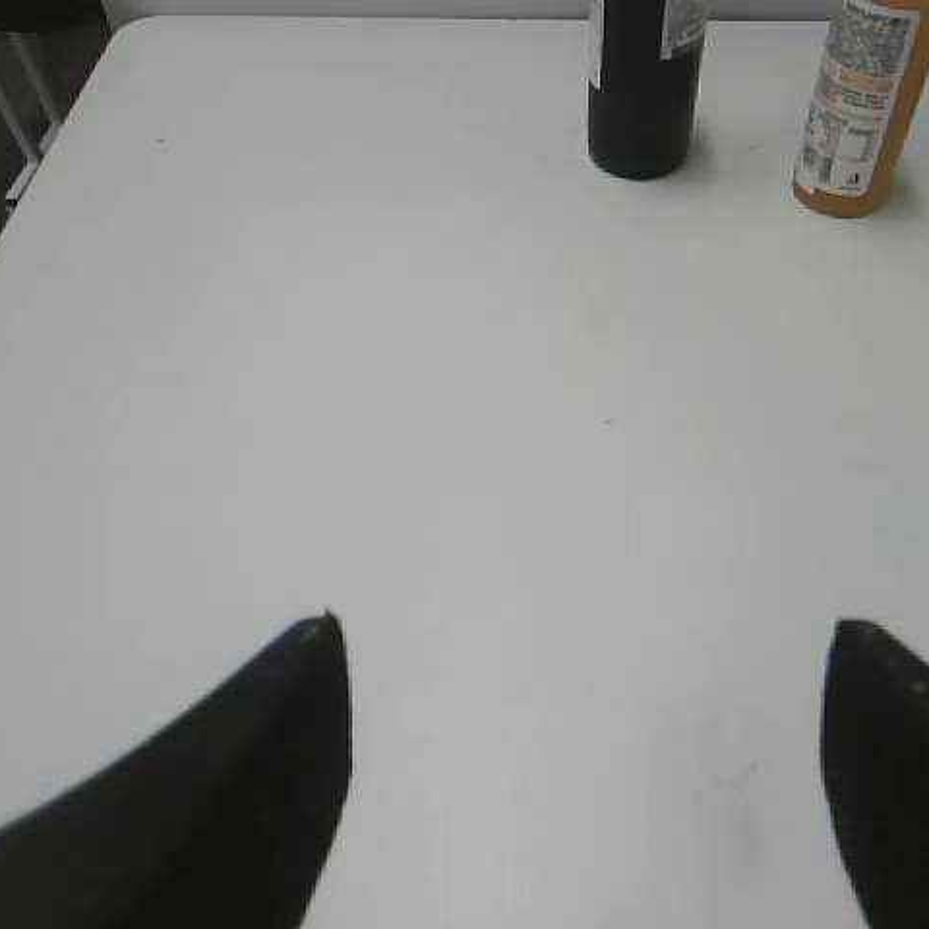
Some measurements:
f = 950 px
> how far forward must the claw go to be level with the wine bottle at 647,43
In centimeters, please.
42.4 centimeters
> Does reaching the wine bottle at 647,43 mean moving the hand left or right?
right
